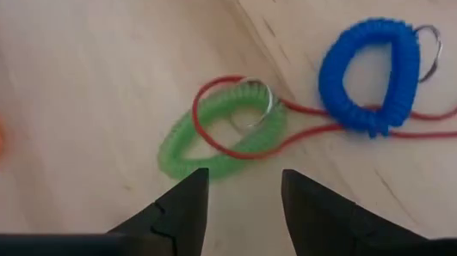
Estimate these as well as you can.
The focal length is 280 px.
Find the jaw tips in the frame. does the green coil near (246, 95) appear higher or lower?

higher

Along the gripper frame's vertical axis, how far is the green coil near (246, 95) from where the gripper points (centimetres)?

up: 2.5

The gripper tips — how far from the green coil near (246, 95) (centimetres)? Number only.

4.3

